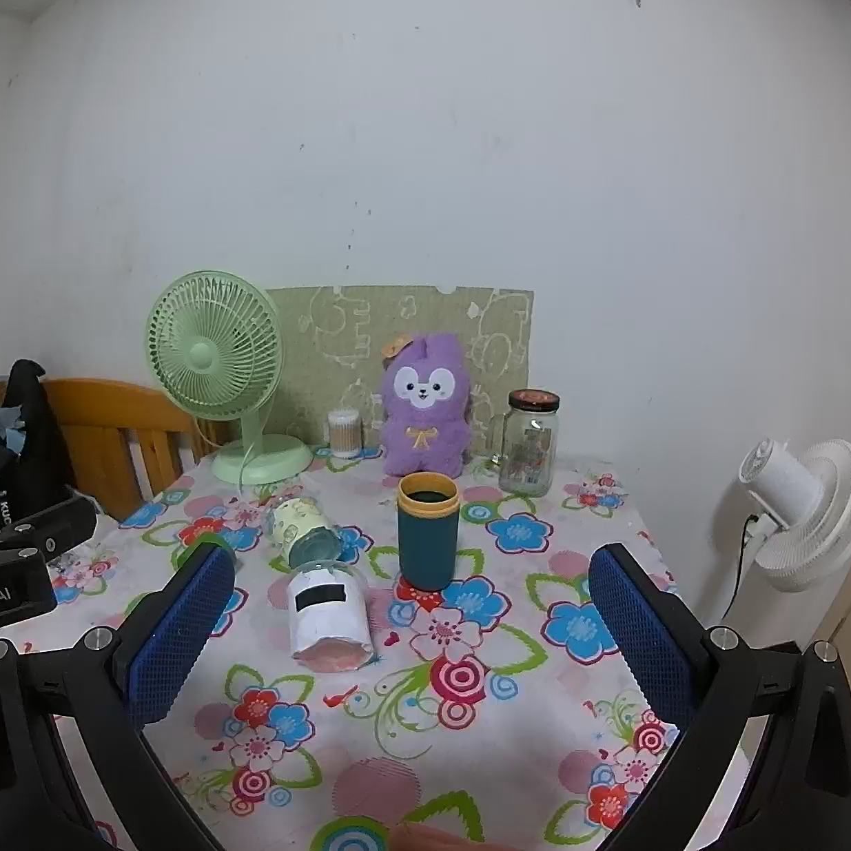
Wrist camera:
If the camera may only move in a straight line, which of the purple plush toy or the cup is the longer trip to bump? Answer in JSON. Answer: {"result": "the purple plush toy"}
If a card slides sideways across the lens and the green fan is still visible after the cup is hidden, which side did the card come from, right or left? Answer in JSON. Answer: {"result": "right"}
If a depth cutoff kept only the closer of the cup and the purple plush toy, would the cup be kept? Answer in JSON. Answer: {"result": "yes"}
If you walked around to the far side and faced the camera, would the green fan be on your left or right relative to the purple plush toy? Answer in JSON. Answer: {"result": "right"}
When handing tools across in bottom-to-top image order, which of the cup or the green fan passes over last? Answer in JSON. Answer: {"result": "the green fan"}
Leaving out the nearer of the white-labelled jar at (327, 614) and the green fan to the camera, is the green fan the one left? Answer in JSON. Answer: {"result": "yes"}
